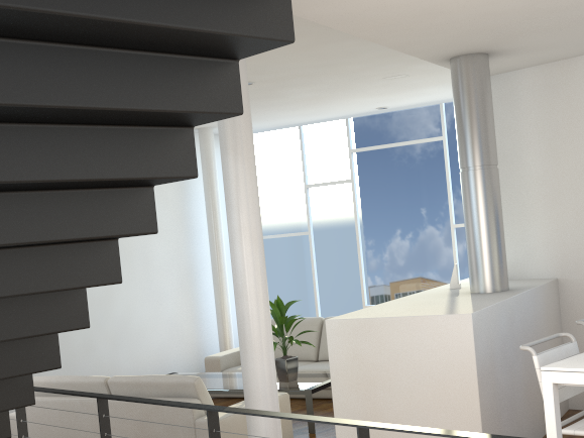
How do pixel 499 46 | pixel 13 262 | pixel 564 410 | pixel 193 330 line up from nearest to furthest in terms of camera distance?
1. pixel 13 262
2. pixel 499 46
3. pixel 564 410
4. pixel 193 330

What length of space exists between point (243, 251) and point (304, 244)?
5.70 metres

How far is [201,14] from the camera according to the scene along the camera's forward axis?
2346mm

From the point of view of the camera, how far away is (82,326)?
3413mm

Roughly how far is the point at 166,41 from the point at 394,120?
22.0ft

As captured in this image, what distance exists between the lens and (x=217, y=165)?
30.9ft

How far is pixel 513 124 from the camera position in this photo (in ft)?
19.3

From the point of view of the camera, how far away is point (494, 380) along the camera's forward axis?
4.30 meters

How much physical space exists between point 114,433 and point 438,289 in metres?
2.21

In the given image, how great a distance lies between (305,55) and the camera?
5718 millimetres

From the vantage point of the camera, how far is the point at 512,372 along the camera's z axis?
4.59 metres

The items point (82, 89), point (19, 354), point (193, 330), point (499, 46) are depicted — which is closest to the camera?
point (82, 89)

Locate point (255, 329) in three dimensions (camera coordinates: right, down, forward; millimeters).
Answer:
(-155, 472, 3802)

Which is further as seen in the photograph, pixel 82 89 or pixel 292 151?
pixel 292 151

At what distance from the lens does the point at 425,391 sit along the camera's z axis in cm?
419

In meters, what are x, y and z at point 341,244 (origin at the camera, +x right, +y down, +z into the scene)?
(0.51, 0.27, 9.29)

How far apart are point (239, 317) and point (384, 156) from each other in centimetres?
543

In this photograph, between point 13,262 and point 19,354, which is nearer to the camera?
point 13,262

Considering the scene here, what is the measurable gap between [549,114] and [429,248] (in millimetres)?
3292

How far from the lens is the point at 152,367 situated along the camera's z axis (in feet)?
26.7

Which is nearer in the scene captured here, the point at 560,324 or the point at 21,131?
the point at 21,131

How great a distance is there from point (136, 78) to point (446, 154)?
21.3 ft

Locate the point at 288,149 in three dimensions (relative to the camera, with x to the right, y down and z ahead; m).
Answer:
(-0.03, -0.73, 9.54)
